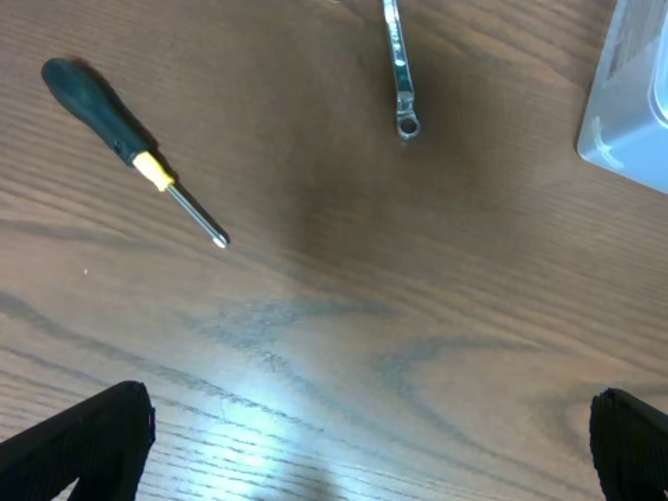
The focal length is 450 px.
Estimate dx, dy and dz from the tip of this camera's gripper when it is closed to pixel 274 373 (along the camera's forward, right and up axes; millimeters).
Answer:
(186, -43, -42)

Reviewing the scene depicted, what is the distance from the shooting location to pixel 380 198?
293 millimetres

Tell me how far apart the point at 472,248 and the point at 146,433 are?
23.6 centimetres

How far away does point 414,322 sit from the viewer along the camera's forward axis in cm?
28.6

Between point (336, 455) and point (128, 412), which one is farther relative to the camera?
point (336, 455)

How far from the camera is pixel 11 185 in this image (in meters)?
0.287

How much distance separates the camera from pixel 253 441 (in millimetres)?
277

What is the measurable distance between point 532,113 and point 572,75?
1.69 inches

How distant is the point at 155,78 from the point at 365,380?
0.233 m

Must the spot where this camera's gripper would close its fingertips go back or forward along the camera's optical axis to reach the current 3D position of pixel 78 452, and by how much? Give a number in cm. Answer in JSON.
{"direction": "back", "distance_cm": 1.8}

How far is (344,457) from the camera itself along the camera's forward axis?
0.912 ft

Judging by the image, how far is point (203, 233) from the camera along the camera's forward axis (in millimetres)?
288

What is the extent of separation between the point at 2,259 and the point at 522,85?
0.349 meters

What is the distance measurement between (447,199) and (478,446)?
6.30 inches

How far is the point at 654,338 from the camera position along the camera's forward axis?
0.950 ft

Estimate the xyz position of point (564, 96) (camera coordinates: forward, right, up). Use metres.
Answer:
(0.303, 0.162, 0.108)

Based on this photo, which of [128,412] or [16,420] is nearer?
[128,412]

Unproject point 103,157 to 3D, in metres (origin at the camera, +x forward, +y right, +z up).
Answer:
(0.290, -0.141, 0.057)

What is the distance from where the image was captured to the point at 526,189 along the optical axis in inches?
11.67

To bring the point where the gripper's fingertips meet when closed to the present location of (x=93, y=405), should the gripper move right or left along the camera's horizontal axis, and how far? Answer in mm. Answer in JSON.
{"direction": "left", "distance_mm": 49}

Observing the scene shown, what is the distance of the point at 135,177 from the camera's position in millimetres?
290

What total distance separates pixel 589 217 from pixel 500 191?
0.066 m

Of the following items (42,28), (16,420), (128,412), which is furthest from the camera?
(42,28)

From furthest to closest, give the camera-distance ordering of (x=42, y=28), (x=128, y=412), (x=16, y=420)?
1. (x=42, y=28)
2. (x=16, y=420)
3. (x=128, y=412)

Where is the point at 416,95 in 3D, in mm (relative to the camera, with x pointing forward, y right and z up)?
(300, 56, 104)

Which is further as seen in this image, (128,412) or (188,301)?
(188,301)

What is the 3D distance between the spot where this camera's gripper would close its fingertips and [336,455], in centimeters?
20.5
